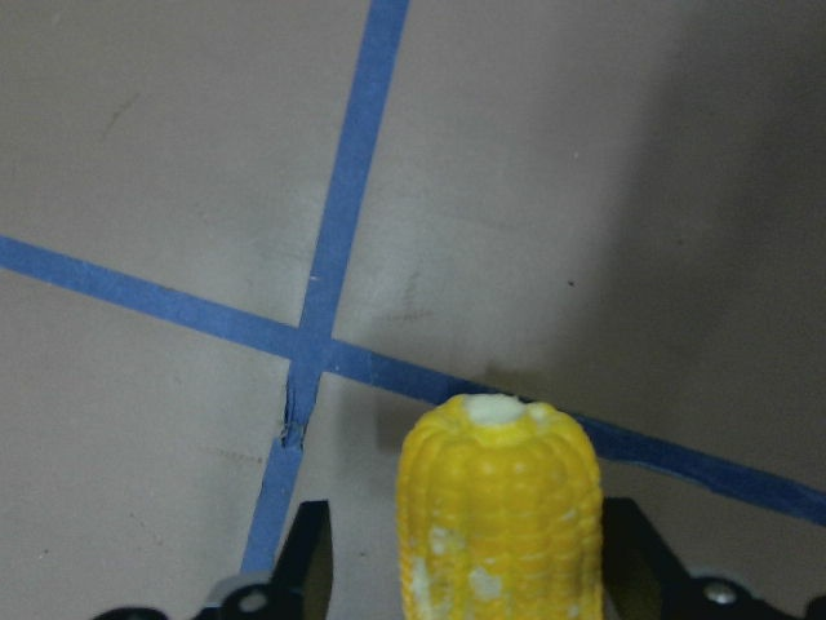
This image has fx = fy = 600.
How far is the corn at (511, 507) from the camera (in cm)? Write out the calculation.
True span ≈ 4.8 cm
Opposite edges: (396, 507), (600, 507)
Span in the image = 600 - 396 = 204 px
Depth = focal length × true span / span in the image = 600 × 4.8 / 204 = 14.1 cm
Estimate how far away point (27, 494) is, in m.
0.194
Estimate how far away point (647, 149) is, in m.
0.151
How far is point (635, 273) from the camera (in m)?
0.157
